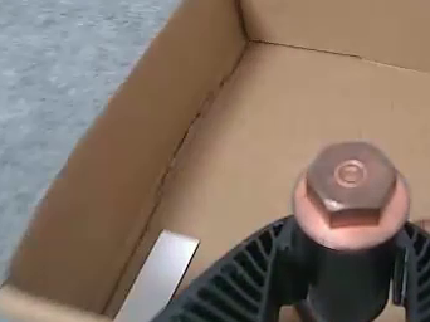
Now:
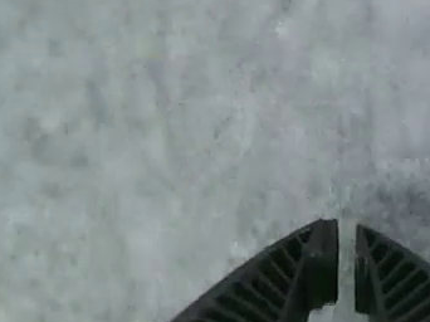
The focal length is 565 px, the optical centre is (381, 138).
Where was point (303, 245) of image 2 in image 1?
on the gripper
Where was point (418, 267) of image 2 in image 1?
on the gripper
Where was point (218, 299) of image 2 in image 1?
on the gripper
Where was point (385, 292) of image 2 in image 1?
on the gripper
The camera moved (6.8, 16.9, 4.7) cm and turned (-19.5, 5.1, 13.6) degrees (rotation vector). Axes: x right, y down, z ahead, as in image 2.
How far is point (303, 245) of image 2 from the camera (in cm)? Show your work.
In image 1: it moves with the camera, so can't triangulate
Depth by eye: about 12.1 cm
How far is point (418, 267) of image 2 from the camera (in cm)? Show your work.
In image 1: it moves with the camera, so can't triangulate
Depth by eye: about 11.3 cm
